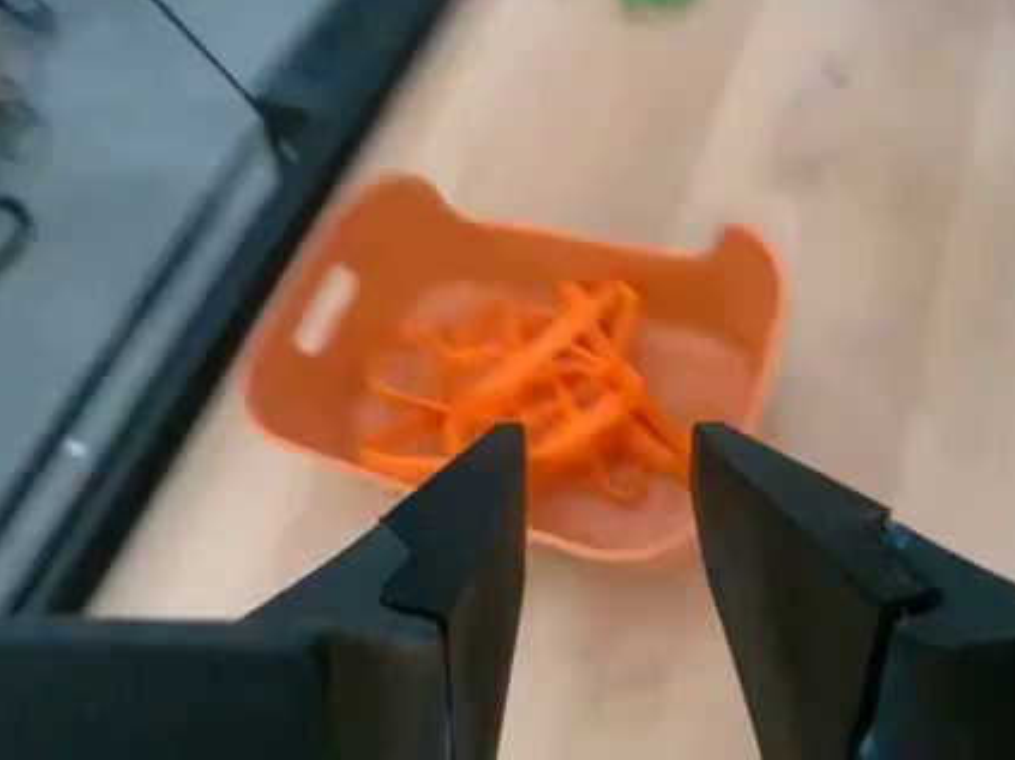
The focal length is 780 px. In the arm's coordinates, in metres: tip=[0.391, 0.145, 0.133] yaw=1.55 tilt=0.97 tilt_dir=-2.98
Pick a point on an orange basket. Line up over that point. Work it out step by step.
Orange basket: pixel (401, 264)
Where the gripper would land: (701, 663)
Error right in the image ≈ -0.091 m
Error up in the image ≈ 0.137 m
Image right, in the arm's axes = (cos(yaw), sin(yaw)) = (cos(1.55), sin(1.55)) = (0.021, 1.000)
Image up, in the arm's axes = (-sin(yaw), cos(yaw)) = (-1.000, 0.021)
Move = error right · image right + error up · image up = -0.091 · (0.021, 1.000) + 0.137 · (-1.000, 0.021) = (-0.139, -0.088) m
New position = tip + move = (0.391, 0.145) + (-0.139, -0.088) = (0.252, 0.057) m
Length of the move = √((-0.139)² + (-0.088)²) = 0.165 m
Lined up before moving (within 0.02 m)? 0.165 ≥ 0.02, so no
